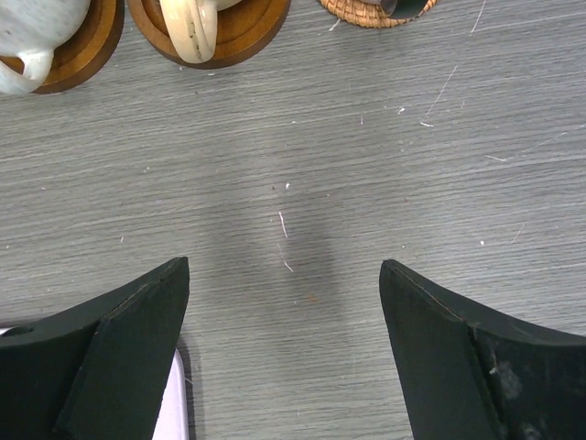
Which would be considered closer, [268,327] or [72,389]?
[72,389]

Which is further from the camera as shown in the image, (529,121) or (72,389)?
(529,121)

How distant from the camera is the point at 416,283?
0.368ft

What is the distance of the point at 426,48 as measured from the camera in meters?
0.23

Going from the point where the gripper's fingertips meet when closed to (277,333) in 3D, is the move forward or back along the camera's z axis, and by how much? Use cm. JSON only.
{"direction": "forward", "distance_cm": 7.2}

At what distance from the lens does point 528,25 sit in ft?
0.74

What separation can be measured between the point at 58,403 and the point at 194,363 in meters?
0.17

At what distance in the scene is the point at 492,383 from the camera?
0.07m

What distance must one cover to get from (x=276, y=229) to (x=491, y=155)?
0.462 feet

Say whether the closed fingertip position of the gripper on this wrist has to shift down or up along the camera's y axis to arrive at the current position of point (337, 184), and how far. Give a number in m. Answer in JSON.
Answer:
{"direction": "up", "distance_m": 0.043}

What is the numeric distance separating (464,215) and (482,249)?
23mm

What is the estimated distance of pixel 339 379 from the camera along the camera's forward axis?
0.22 meters

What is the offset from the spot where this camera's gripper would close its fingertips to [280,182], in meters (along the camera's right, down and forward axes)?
(-0.003, -0.044, 0.079)

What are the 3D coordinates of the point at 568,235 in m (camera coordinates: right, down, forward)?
(0.169, 0.007, 0.215)

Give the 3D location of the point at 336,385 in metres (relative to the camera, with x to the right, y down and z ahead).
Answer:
(0.029, 0.097, 0.217)

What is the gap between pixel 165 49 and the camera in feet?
0.75

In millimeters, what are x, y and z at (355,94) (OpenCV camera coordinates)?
(43, -83, 230)

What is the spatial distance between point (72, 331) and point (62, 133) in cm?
21.5

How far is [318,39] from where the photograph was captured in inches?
9.23

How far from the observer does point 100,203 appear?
0.24m

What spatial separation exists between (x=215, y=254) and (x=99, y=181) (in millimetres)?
93

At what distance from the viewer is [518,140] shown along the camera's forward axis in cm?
22.1

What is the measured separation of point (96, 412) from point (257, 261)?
0.491ft

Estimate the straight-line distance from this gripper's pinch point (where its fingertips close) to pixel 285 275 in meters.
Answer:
0.08
